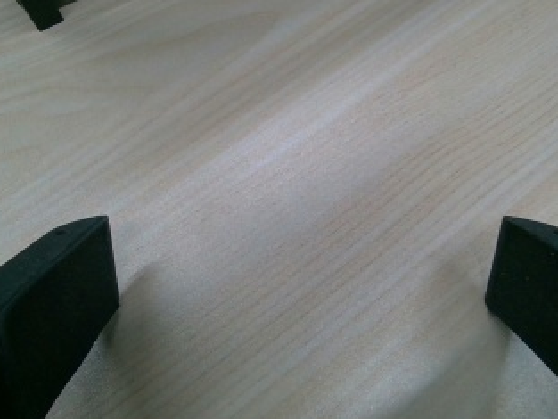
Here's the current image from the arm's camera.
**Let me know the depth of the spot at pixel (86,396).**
That's 97 millimeters.

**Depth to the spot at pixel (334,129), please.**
Estimated at 154 millimeters.

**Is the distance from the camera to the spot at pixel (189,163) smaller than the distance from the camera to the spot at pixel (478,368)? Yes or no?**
no

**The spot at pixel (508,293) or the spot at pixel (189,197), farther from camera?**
The spot at pixel (189,197), I'd say.

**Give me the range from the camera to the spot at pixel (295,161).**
Looks like 147 millimeters.

